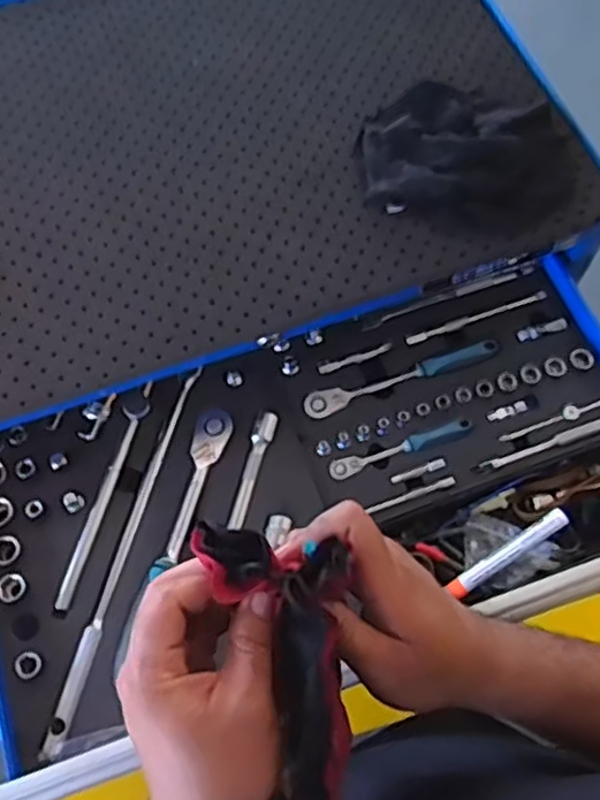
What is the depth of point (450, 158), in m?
0.65
